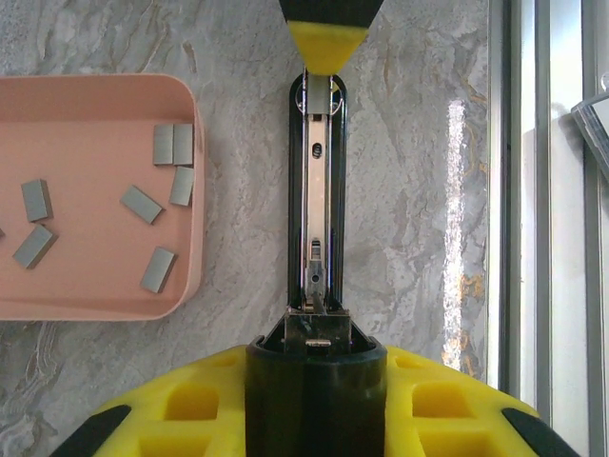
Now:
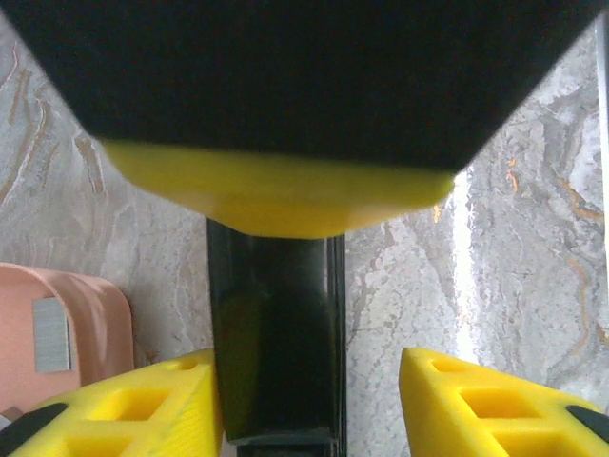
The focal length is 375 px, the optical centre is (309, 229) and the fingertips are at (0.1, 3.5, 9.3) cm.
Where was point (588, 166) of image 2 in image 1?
[479, 72]
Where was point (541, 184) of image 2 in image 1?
[451, 81]
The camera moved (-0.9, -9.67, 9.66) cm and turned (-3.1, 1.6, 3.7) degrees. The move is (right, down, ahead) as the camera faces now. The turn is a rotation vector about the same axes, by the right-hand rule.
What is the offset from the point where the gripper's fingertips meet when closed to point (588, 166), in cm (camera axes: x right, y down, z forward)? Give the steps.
Same point in image 1: (479, 72)
Lens distortion: small
Corrected for the turn = (479, 72) rotated by (3.1, -1.6, -3.7) degrees = (459, 39)
Parallax in x = 459 - 588 = -129 px
Pixels from centre = 459 - 309 = 150 px
Depth = (focal length · move right - pixels from centre · move ahead) / parallax = (375 · (-0.9) - 150 · 9.66) / (-129) = (-337.5 - 1449) / (-129) = -1786.5 / (-129) = 13.8 cm
Right of the camera ≈ 10.4 cm
Down from the camera ≈ -2.4 cm
Offset = (right, down, depth) - fingertips = (10.4, -2.4, 13.8) - (0.1, 3.5, 9.3) = (10.3, -5.9, 4.5) cm
Is that point where the fingertips would close? no
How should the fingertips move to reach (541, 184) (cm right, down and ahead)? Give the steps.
Same point in image 1: (451, 81)
Lens distortion: small
Corrected for the turn = (451, 81) rotated by (3.1, -1.6, -3.7) degrees = (432, 50)
Parallax in y = 50 - 184 = -134 px
Pixels from centre = 50 - 229 = -179 px
Depth = (focal length · move down - pixels from centre · move ahead) / parallax = (375 · (-9.67) - (-179) · 9.66) / (-134) = (-3626.25 - (-1729.14)) / (-134) = -1897.11 / (-134) = 14.2 cm
Right of the camera = (x - centre x) · depth / focal length = (541 - 309) · 14.2 / 375 = 8.8 cm
Down from the camera = (y - centre y) · depth / focal length = (184 - 229) · 14.2 / 375 = -1.7 cm
Offset = (right, down, depth) - fingertips = (8.8, -1.7, 14.2) - (0.1, 3.5, 9.3) = (8.7, -5.2, 4.9) cm
Is that point where the fingertips would close? no
